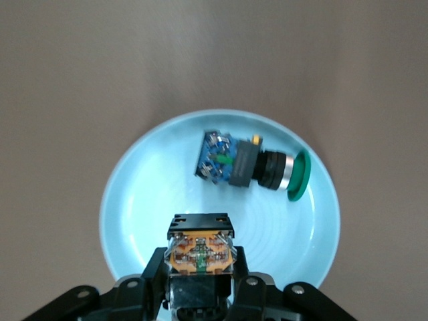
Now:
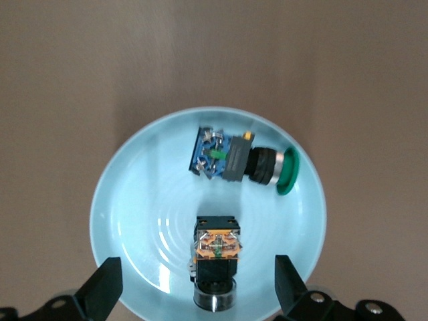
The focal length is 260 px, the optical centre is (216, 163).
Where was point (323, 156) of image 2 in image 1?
[339, 161]
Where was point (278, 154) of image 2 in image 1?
[288, 158]
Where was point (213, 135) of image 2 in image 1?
[220, 139]
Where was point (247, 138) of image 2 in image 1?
[255, 142]
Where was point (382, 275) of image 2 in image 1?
[404, 288]
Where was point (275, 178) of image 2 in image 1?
[285, 184]
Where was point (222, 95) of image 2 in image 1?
[232, 98]
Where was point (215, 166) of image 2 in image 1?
[221, 171]
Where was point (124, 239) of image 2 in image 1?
[134, 239]
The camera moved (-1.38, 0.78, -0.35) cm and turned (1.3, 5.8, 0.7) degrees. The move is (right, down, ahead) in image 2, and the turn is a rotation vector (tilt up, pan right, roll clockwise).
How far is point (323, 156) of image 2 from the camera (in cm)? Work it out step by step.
Match in image 1: (339, 161)
Lens distortion: small
Corrected for the turn = (339, 161) rotated by (-1.3, -5.8, -0.7) degrees = (308, 166)
Shift in x = 308 − 323 = -15 px
Pixels from centre = 308 − 216 = 92 px
Depth = (focal length × move right − pixels from centre × move ahead) / shift = (260 × (-1.38) − 92 × (-0.35)) / (-15) = (-358.8 − (-32.2)) / (-15) = -326.6 / (-15) = 21.8 cm
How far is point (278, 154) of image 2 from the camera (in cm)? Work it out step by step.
Match in image 1: (288, 158)
Lens distortion: small
Corrected for the turn = (288, 158) rotated by (-1.3, -5.8, -0.7) degrees = (260, 163)
Shift in x = 260 − 278 = -18 px
Pixels from centre = 260 − 216 = 44 px
Depth = (focal length × move right − pixels from centre × move ahead) / shift = (260 × (-1.38) − 44 × (-0.35)) / (-18) = (-358.8 − (-15.4)) / (-18) = -343.4 / (-18) = 19.1 cm
